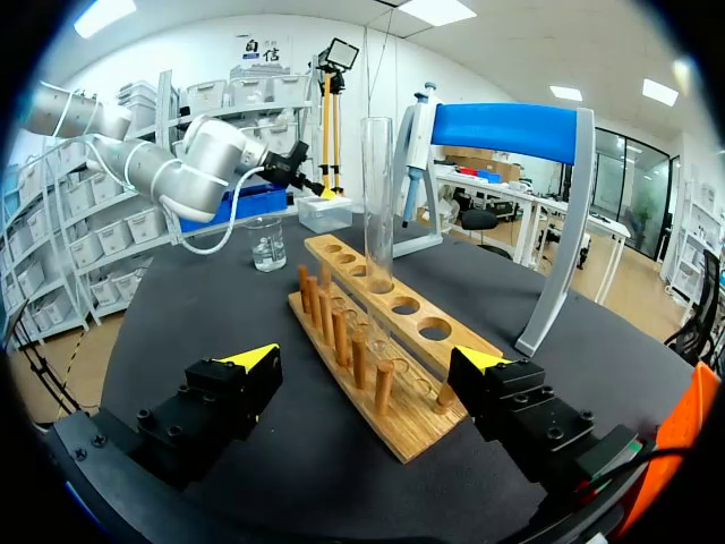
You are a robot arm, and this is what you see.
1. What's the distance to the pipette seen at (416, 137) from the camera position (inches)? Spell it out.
Twelve inches.
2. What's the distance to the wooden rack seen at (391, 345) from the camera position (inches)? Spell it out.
Nine inches.
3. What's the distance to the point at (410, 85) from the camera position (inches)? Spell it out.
Ninety-five inches.
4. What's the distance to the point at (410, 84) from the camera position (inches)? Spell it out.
Ninety-five inches.
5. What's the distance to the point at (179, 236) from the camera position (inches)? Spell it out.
Forty-nine inches.
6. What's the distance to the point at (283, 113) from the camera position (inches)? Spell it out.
Fifty-three inches.
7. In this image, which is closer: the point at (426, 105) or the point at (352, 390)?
The point at (352, 390).
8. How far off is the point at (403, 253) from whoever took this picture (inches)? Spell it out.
Seventeen inches.
